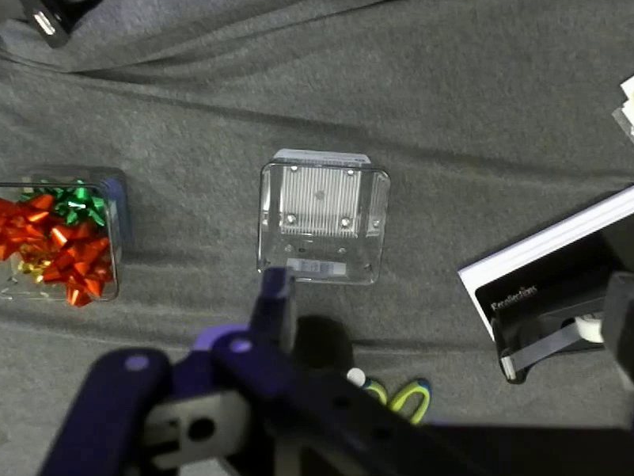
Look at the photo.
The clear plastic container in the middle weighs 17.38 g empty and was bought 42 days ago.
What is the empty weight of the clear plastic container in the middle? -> The clear plastic container in the middle weighs 17.38 g when empty.
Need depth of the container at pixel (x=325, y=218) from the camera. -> 21.3 inches
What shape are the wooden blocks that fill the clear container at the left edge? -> The container at the left edge holds shiny gift bows, not wooden blocks.
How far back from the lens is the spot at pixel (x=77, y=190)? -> 19.0 inches
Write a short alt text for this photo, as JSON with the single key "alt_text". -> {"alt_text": "Overhead view of a grey cloth with clear plastic containers, a black and white box and a blurry gripper in the foreground"}
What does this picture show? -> It shows a grey cloth surface seen from above, with a clear plastic container in the middle, a container of gift bows on the left, a black and white box on the right and part of a gripper at the bottom.
